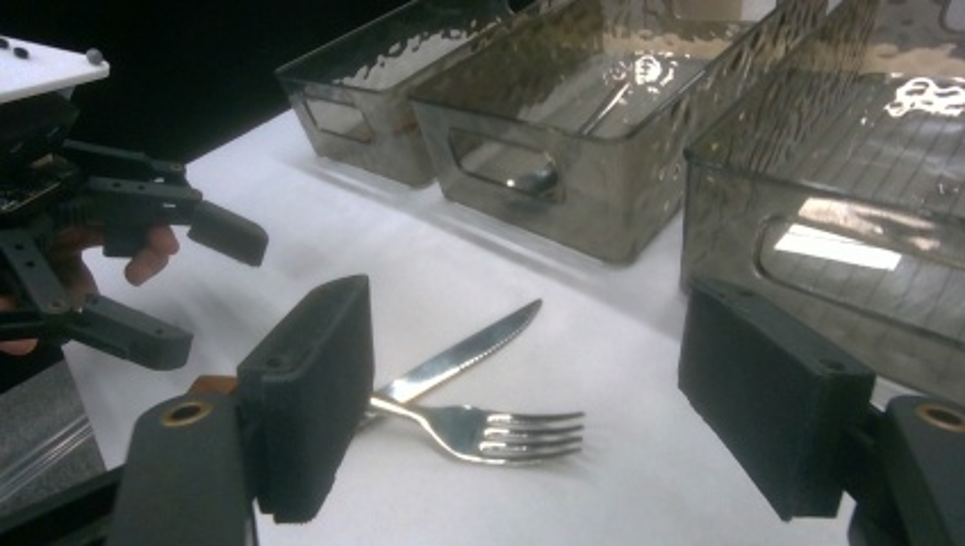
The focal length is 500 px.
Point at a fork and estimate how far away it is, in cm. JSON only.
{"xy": [483, 437], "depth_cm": 20.9}
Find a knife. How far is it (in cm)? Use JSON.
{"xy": [467, 353], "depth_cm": 24.1}
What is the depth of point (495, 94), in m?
0.352
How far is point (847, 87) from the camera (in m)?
0.328
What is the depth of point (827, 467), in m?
0.070
